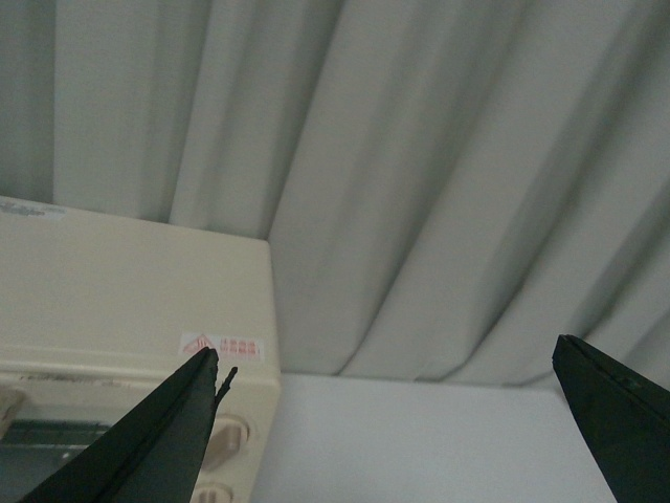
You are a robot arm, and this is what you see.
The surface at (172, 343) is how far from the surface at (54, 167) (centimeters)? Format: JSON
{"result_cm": 21.9}
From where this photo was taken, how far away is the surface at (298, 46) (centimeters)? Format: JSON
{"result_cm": 35.8}
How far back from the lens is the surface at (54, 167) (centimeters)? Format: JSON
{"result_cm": 37.1}
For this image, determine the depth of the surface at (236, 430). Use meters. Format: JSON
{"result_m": 0.284}
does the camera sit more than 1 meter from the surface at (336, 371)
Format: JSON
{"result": false}
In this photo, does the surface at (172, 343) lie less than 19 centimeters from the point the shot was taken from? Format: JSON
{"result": false}
